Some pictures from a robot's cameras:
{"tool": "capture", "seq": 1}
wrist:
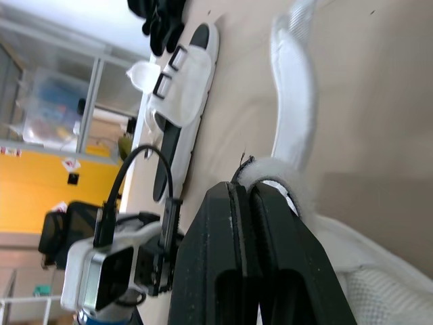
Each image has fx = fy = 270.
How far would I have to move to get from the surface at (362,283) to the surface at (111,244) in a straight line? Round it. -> Around 18 cm, point to point.
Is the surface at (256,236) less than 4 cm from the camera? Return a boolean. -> false
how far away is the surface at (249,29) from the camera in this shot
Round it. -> The depth is 29 cm.
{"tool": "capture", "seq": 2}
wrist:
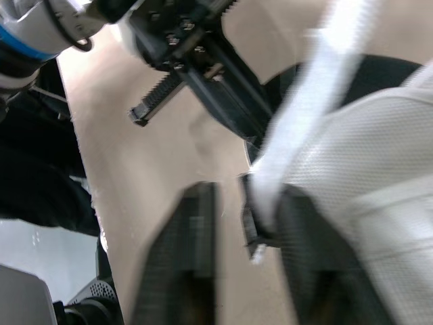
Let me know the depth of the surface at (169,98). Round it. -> It's 17 cm away.
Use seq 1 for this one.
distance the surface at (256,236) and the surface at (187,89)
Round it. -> Estimated: 31 cm.
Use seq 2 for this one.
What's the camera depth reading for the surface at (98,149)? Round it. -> Approximately 25 cm.
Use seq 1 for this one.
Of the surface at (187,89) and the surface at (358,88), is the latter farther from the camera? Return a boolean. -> false
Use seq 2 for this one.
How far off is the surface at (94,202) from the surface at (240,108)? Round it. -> Somewhere around 17 cm.
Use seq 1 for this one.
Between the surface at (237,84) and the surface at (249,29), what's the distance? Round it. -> Straight line: 6 cm.
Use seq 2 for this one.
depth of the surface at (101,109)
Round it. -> I'd say 27 cm.
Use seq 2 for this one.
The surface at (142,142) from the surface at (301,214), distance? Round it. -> Approximately 18 cm.
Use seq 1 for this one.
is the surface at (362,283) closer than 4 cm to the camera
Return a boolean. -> false
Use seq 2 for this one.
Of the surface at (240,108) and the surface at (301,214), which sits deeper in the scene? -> the surface at (240,108)
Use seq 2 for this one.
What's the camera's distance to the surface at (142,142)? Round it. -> Depth: 23 cm.
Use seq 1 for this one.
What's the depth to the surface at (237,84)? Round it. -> It's roughly 30 cm from the lens.
